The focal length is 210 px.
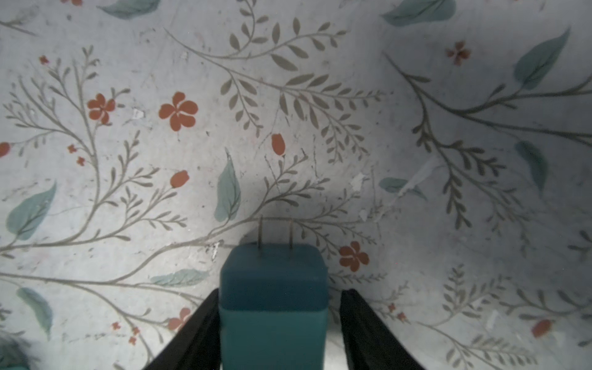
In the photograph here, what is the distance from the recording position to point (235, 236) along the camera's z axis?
0.100 meters

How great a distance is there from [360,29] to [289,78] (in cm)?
3.9

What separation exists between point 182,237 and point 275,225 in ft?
0.148

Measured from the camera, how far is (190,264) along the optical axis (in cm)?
10.1

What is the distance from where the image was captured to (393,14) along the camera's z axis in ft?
0.314

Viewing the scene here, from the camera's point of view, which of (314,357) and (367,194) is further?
(367,194)

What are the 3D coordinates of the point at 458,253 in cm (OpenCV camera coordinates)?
(8.4, 3.3, 10.2)

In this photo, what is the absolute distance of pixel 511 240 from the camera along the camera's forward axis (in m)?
0.102

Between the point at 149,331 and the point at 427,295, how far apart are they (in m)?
0.139

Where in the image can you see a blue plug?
(274, 305)

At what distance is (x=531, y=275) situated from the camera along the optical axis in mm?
103

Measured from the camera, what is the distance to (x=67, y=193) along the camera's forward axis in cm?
9.8

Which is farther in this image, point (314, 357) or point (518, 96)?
point (518, 96)

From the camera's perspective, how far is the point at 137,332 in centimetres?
10.2

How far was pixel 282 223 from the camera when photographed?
0.329ft

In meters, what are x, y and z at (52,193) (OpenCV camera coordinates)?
(-0.112, 0.005, 0.098)

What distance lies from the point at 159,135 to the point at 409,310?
14.5 centimetres
